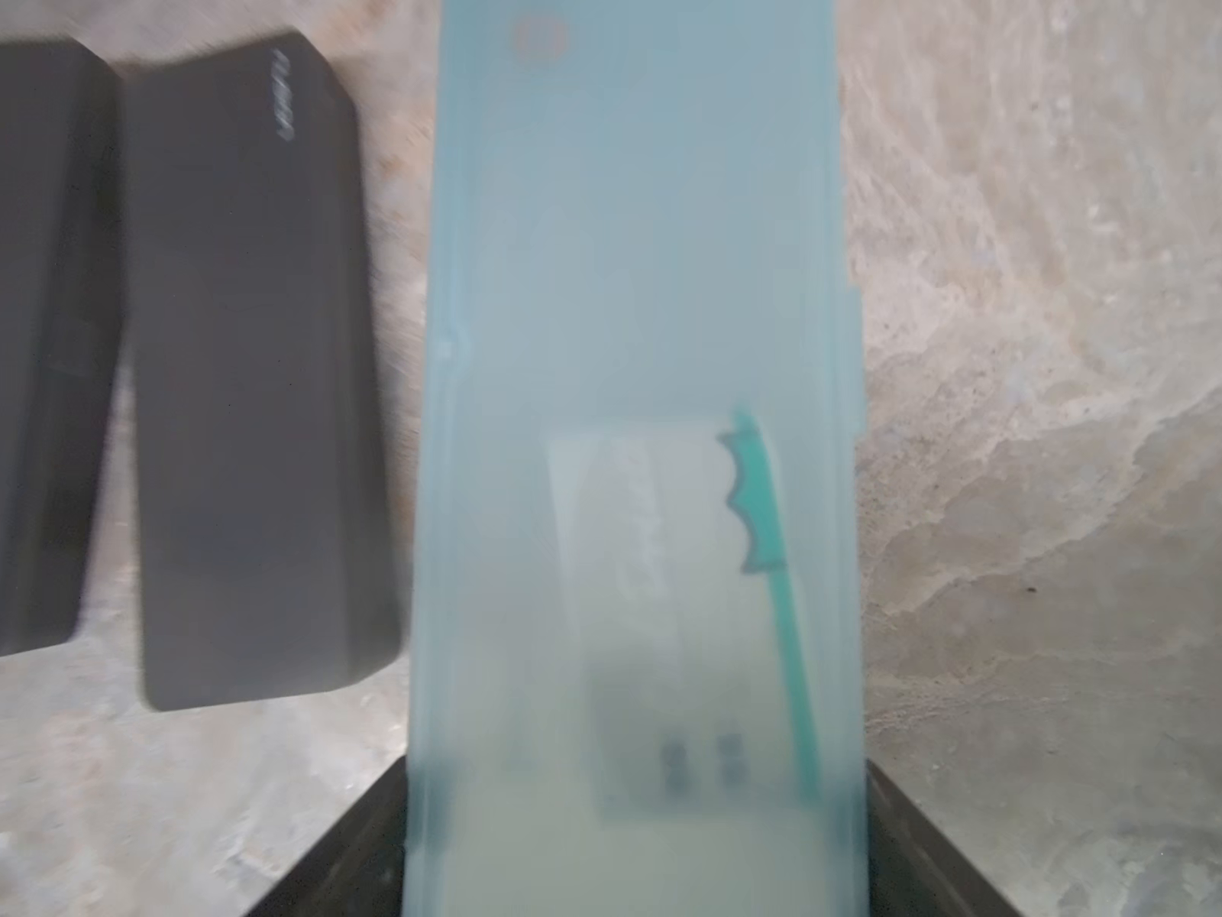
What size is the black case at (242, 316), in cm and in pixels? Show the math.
Actual size: about 19.8 cm
Edge pixels: (220, 52), (275, 695)
Size in the image = sqrt((275 - 220)^2 + (695 - 52)^2) = 645 px
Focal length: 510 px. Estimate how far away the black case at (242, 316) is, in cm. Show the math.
Distance from the camera = focal length * actual size / size in the image = 510 * 19.8 / 645 = 15.7 cm
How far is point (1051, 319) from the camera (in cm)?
15.9
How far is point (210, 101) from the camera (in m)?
0.173
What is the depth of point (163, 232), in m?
0.171
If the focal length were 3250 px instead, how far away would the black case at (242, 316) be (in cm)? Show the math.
Distance from the camera = focal length * actual size / size in the image = 3250 * 19.8 / 645 = 99.8 cm
